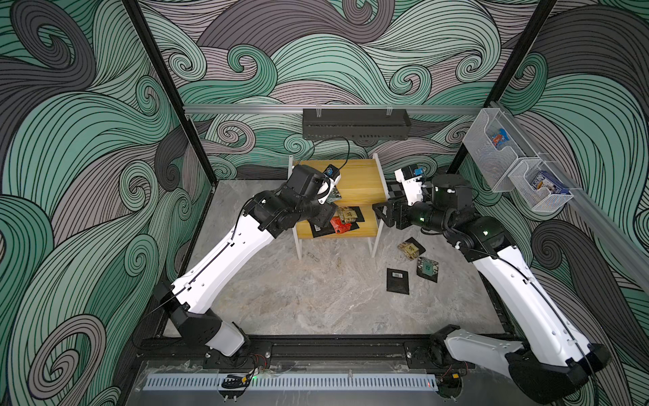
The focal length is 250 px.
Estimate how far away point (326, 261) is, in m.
0.96
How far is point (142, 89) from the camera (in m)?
0.79
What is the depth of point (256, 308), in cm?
84.2
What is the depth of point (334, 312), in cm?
83.6
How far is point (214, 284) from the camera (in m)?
0.42
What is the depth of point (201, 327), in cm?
42.0
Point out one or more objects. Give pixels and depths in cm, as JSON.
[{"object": "jasmine tea bag", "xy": [428, 269], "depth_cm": 92.9}, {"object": "black tea bag with barcode", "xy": [397, 280], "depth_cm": 90.5}, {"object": "oolong tea bag on shelf top", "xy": [409, 250], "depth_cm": 97.6}, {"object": "white slotted cable duct", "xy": [366, 380], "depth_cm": 71.0}, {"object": "black tea bag", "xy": [330, 229], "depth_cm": 85.2}, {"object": "black base rail", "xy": [335, 353], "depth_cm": 75.9}]
